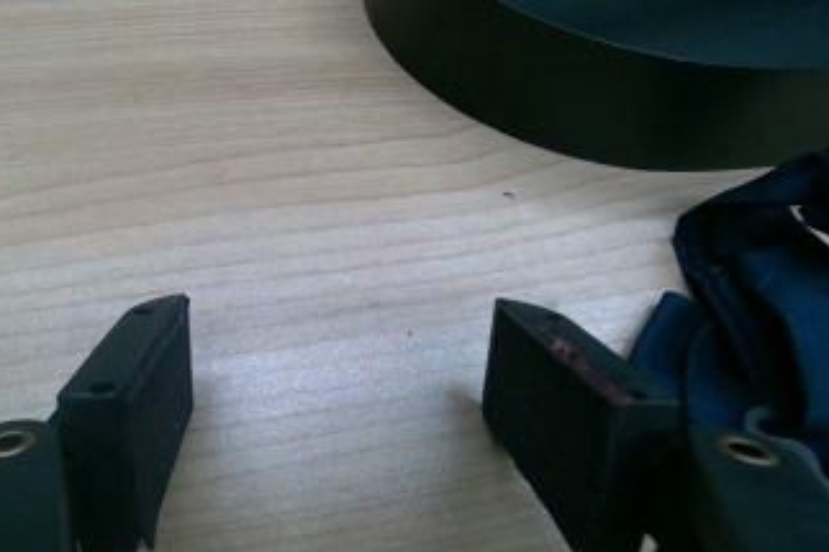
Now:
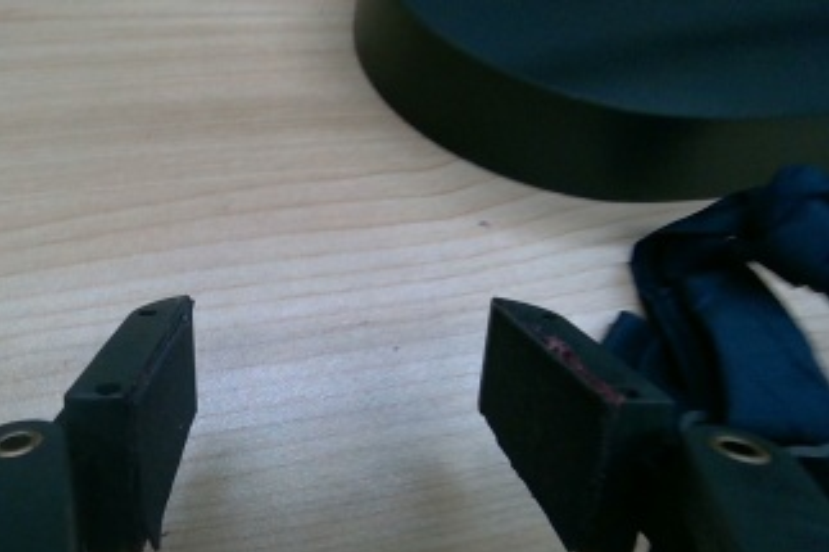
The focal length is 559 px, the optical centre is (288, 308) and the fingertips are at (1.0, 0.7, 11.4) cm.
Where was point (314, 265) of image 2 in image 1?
[318, 240]
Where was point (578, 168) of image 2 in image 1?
[616, 132]
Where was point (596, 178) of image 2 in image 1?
[634, 144]
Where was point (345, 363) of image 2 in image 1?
[352, 349]
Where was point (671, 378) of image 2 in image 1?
[727, 366]
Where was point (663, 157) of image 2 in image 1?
[710, 119]
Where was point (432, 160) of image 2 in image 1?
[450, 124]
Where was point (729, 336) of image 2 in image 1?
[798, 318]
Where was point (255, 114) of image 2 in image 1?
[254, 75]
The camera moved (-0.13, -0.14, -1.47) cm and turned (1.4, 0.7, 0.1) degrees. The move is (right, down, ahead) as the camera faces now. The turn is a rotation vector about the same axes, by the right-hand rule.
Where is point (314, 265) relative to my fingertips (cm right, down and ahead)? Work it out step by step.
In image 1: (318, 240)
Lens distortion: small
With the camera's turn undone = (318, 240) rotated by (-1.4, -0.7, -0.1) degrees = (311, 254)
Parallax in y = 254 - 265 = -11 px
Pixels from centre = 254 - 308 = -54 px
Depth = (focal length * move down - pixels from centre * move ahead) / parallax = (559 * (-0.14) - (-54) * (-1.47)) / (-11) = (-78.26 - 79.38) / (-11) = -157.64 / (-11) = 14.3 cm
Right of the camera = (x - centre x) * depth / focal length = (314 - 288) * 14.3 / 559 = 0.7 cm
Down from the camera = (y - centre y) * depth / focal length = (265 - 308) * 14.3 / 559 = -1.1 cm
From the fingertips = (right, down, depth) - fingertips = (0.7, -1.1, 14.3) - (1.0, 0.7, 11.4) = (-0.3, -1.8, 2.9) cm
Is that point where the fingertips would close? no
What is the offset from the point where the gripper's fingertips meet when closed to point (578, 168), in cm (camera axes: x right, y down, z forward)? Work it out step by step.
In image 1: (616, 132)
Lens distortion: small
With the camera's turn undone = (616, 132) rotated by (-1.4, -0.7, -0.1) degrees = (604, 148)
Parallax in x = 604 - 578 = 26 px
Pixels from centre = 604 - 288 = 316 px
Depth = (focal length * move right - pixels from centre * move ahead) / parallax = (559 * (-0.13) - 316 * (-1.47)) / 26 = (-72.67 - (-464.52)) / 26 = 391.85 / 26 = 15.1 cm
Right of the camera = (x - centre x) * depth / focal length = (578 - 288) * 15.1 / 559 = 7.8 cm
Down from the camera = (y - centre y) * depth / focal length = (168 - 308) * 15.1 / 559 = -3.8 cm
From the fingertips = (right, down, depth) - fingertips = (7.8, -3.8, 15.1) - (1.0, 0.7, 11.4) = (6.8, -4.5, 3.7) cm
Is that point where the fingertips would close? no
